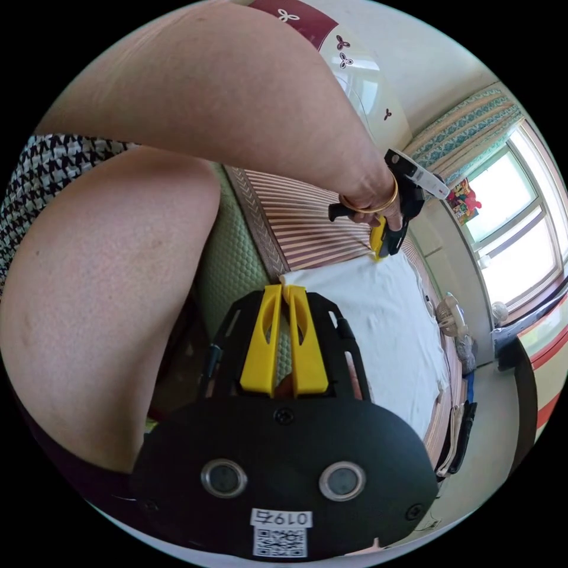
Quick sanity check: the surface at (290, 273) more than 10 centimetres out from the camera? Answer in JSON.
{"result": true}
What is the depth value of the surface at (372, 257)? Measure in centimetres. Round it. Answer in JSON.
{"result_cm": 39}
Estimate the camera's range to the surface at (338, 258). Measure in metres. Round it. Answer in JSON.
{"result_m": 0.31}
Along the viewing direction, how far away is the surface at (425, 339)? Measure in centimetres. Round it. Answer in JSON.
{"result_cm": 46}
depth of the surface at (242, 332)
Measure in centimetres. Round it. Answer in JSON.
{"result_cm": 8}
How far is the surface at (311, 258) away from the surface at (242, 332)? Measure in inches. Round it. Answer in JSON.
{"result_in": 8}
